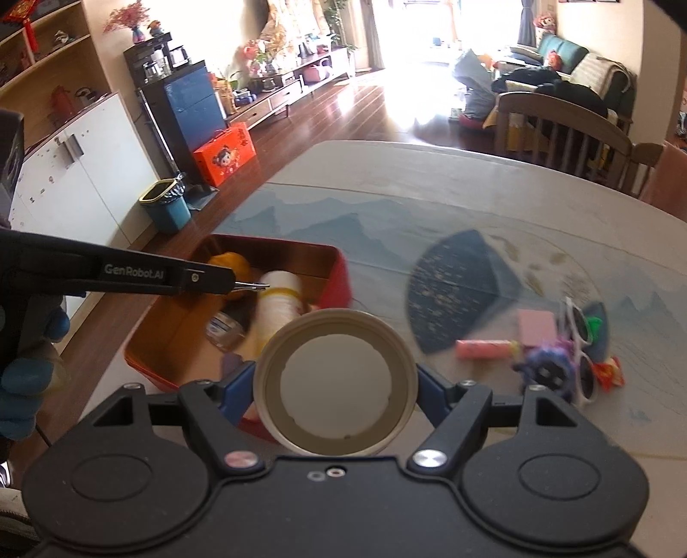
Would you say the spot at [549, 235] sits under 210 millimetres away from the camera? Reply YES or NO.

NO

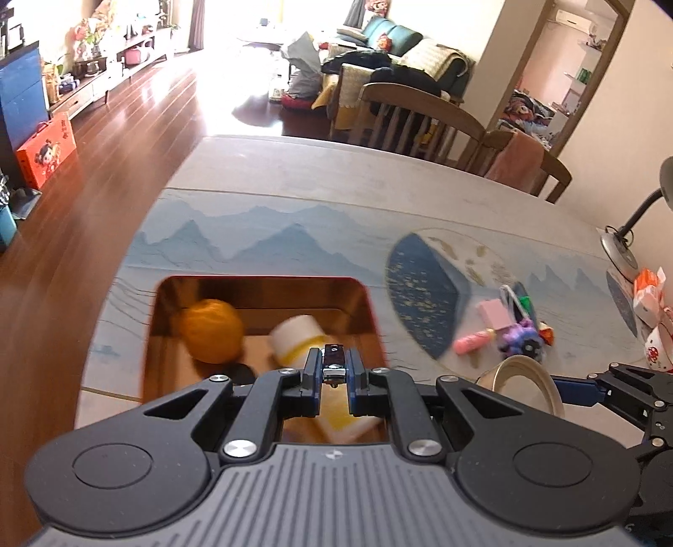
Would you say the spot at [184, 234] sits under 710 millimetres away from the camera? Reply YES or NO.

YES

